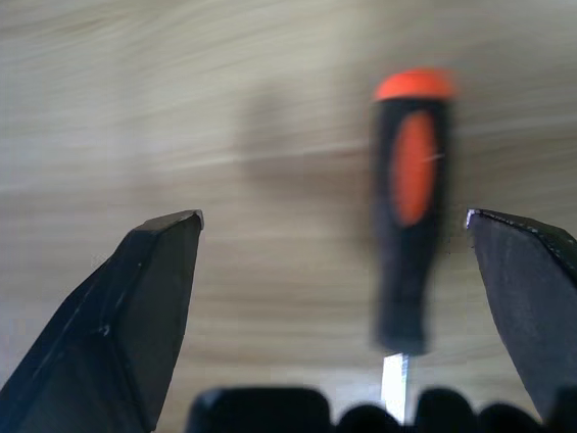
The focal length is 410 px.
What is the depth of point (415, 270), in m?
0.131
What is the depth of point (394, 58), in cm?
15.0
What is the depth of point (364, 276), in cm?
14.8
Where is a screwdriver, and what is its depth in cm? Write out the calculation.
Position in the image: (413, 98)
Endpoints: (410, 357), (415, 70)
Size in pixels = √((415 - 410)² + (357 - 70)²) = 287 px
Physical size ≈ 9.3 cm
Distance from the camera = focal length · physical size / size in pixels = 410 · 9.3 / 287 = 13.3 cm
